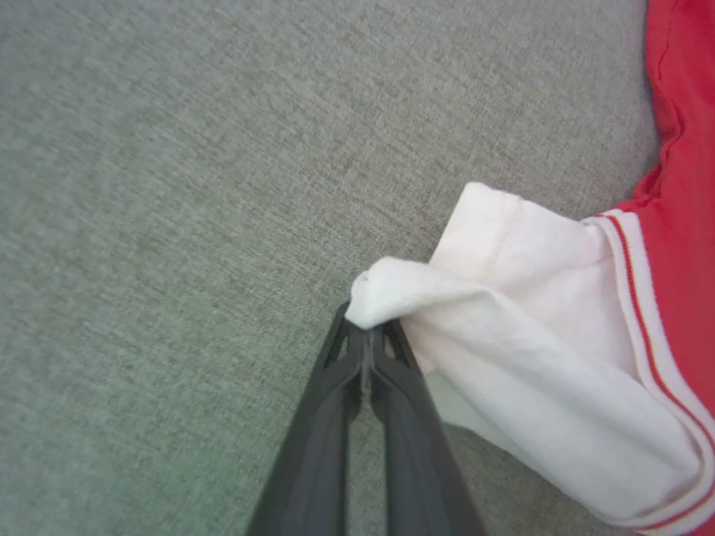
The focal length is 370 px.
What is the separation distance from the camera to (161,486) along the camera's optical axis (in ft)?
0.315

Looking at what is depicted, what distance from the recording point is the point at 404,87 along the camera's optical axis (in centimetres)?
11.6

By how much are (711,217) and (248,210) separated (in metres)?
0.177

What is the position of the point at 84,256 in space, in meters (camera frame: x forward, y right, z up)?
(0.094, -0.068, 0.003)

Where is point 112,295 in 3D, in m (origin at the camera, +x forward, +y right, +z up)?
(0.094, -0.061, -0.007)

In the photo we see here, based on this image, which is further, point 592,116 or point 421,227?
point 592,116

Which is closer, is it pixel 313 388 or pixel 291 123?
pixel 313 388

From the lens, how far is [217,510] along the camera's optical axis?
9.8 cm

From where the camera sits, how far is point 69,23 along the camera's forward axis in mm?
96

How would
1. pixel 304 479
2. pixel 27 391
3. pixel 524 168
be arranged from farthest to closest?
1. pixel 524 168
2. pixel 27 391
3. pixel 304 479

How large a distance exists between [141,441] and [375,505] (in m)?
0.065

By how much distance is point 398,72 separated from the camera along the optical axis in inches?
4.59

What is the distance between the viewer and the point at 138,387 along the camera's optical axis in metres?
0.095

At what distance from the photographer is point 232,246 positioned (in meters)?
0.100

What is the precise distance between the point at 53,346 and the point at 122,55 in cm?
7.7

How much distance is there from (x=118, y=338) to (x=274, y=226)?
4.7cm

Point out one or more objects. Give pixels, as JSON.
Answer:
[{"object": "sleeve", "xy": [538, 351]}]

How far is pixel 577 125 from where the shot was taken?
134 mm
